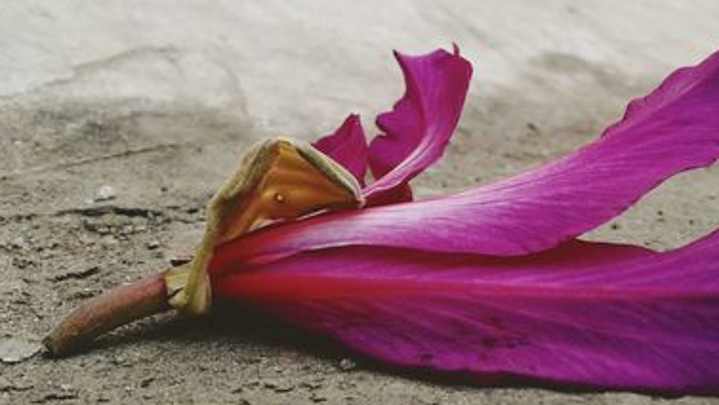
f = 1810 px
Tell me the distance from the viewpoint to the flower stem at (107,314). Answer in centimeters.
18 centimeters.
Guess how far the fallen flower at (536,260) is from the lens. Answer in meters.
0.17 meters.
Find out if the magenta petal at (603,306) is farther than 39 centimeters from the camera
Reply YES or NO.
NO.
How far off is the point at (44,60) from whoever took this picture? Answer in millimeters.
271 millimeters.
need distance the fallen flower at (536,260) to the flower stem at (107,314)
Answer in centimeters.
4 centimeters.
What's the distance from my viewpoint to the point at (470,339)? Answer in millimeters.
170 millimeters.
